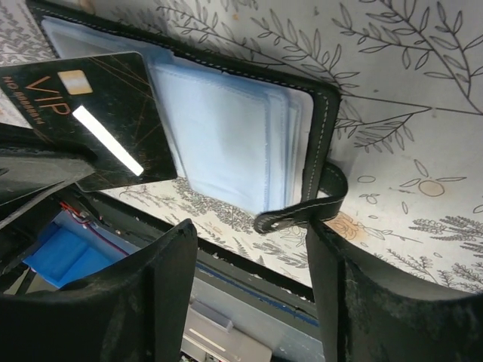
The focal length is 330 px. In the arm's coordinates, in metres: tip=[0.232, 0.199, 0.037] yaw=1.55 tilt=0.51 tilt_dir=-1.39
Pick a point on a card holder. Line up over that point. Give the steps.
Card holder: at (255, 112)
Going straight down, the gripper lands at: (276, 184)
Gap right in the image ≈ -0.012 m
Gap up in the image ≈ 0.043 m
Image right, in the arm's axes = (cos(yaw), sin(yaw)) = (cos(1.55), sin(1.55)) = (0.021, 1.000)
Image up, in the arm's axes = (-sin(yaw), cos(yaw)) = (-1.000, 0.021)
Move = gap right × image right + gap up × image up = -0.012 × (0.021, 1.000) + 0.043 × (-1.000, 0.021) = (-0.043, -0.011) m
Goal = tip + move = (0.232, 0.199) + (-0.043, -0.011) = (0.189, 0.188) m
Length of the move = √((-0.043)² + (-0.011)²) = 0.044 m
Already lined up (within 0.02 m)? 0.044 ≥ 0.02, so no
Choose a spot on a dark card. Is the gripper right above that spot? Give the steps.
Dark card: at (77, 96)
Going straight down, the gripper lands at: (276, 184)
Gap right in the image ≈ -0.078 m
Gap up in the image ≈ 0.046 m
Image right, in the arm's axes = (cos(yaw), sin(yaw)) = (cos(1.55), sin(1.55)) = (0.021, 1.000)
Image up, in the arm's axes = (-sin(yaw), cos(yaw)) = (-1.000, 0.021)
Move = gap right × image right + gap up × image up = -0.078 × (0.021, 1.000) + 0.046 × (-1.000, 0.021) = (-0.048, -0.077) m
Goal = tip + move = (0.232, 0.199) + (-0.048, -0.077) = (0.184, 0.122) m
Length of the move = √((-0.048)² + (-0.077)²) = 0.091 m
Lined up (within 0.02 m)? 0.091 ≥ 0.02, so no
